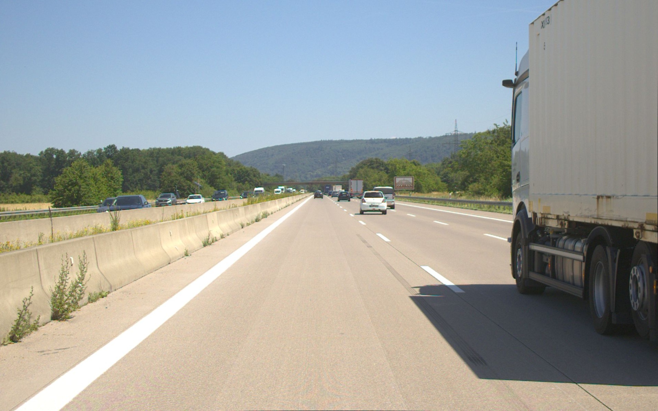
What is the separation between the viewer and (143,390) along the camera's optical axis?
8860 millimetres

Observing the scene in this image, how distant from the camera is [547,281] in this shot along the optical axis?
15887 mm

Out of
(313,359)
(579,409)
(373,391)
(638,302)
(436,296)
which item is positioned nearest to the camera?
(579,409)

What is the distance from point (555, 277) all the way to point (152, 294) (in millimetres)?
5772

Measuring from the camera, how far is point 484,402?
8.39 m

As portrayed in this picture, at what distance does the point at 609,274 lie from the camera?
12.5 meters

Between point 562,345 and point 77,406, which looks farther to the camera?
point 562,345

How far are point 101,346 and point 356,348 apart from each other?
2.45 m

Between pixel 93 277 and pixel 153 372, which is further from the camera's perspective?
pixel 93 277

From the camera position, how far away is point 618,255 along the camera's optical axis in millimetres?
12197

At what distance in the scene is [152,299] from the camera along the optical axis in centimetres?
1625

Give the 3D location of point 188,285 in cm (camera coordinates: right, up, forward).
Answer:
(-217, -131, 1842)

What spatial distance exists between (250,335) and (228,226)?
2583cm

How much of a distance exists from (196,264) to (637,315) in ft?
43.8

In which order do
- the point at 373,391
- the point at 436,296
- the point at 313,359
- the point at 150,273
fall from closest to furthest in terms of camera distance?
the point at 373,391 < the point at 313,359 < the point at 436,296 < the point at 150,273

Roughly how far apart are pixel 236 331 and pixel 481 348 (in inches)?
109

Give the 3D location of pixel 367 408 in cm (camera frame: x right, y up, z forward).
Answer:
(28, -143, 814)

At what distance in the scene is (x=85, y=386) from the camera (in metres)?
9.06

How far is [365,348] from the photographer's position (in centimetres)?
1125

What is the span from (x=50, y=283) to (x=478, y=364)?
18.9ft

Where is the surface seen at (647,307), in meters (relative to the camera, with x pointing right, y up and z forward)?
(2.95, -0.97, 10.80)

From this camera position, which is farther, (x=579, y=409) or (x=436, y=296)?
(x=436, y=296)

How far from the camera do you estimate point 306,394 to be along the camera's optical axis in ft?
28.9
